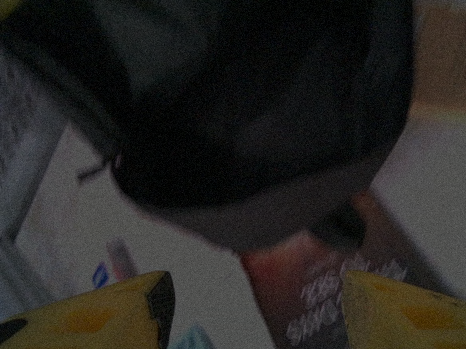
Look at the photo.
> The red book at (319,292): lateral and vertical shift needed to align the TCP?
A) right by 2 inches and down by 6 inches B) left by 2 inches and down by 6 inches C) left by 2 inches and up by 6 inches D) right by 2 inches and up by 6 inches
A)
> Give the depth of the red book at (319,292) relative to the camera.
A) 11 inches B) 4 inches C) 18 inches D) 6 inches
A)
